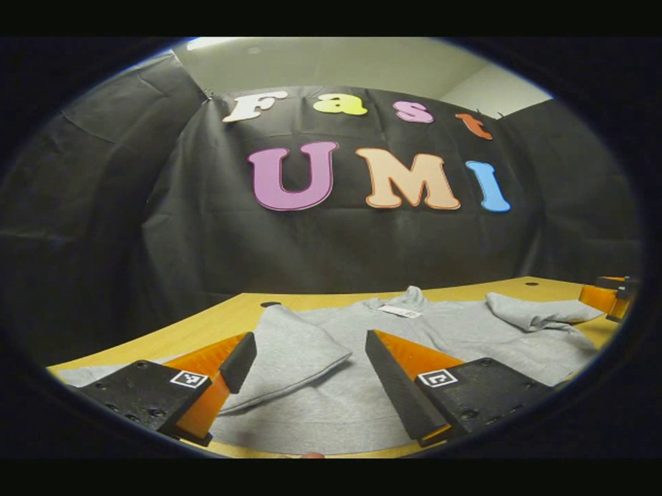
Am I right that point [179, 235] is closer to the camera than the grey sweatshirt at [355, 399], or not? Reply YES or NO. NO
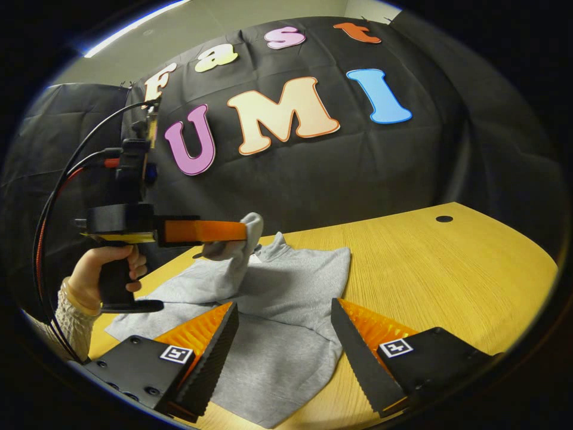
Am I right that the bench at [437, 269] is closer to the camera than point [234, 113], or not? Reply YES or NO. YES
